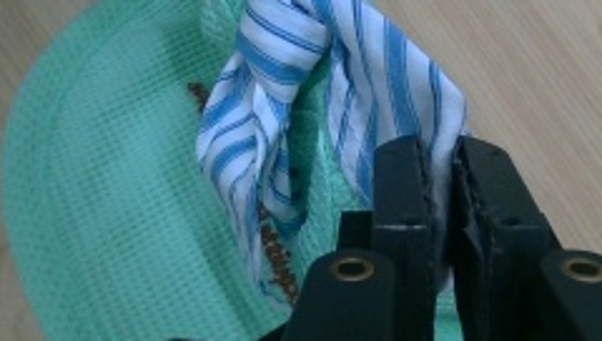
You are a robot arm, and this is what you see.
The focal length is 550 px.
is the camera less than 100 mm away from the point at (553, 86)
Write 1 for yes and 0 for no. 0
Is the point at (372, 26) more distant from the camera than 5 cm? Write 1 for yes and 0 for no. 1
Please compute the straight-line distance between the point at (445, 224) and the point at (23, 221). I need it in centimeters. As the crow flies, the point at (445, 224) to the point at (23, 221) is 13.3 cm.
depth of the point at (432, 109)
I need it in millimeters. The point at (432, 109) appears at a camera distance of 84 mm.
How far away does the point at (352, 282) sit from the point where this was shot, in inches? Relative to the camera, the point at (352, 282) sits at a depth of 2.6 in.
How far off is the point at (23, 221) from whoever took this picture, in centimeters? The estimated depth of the point at (23, 221) from the camera is 17.3 cm.
